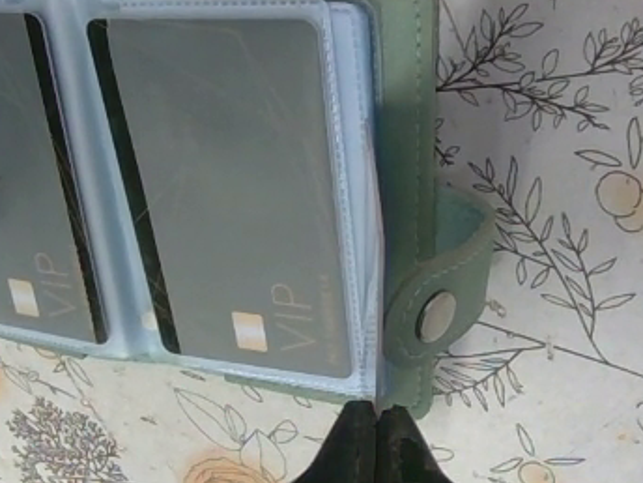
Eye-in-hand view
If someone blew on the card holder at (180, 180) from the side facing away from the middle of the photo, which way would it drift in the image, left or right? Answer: Right
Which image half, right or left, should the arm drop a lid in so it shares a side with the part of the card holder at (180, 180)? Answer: Left
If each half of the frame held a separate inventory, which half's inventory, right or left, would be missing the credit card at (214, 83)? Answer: Right
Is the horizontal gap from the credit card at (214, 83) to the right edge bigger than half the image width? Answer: Yes
